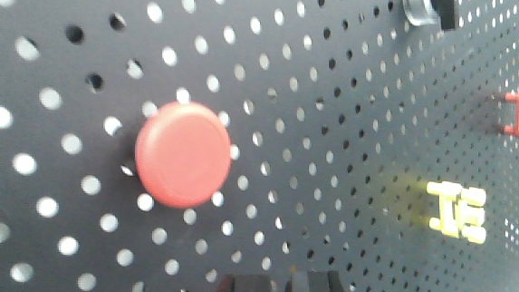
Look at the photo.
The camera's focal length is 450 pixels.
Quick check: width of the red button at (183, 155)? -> I'd put it at 4.0 cm.
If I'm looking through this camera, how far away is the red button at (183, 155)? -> Estimated at 17.0 cm.
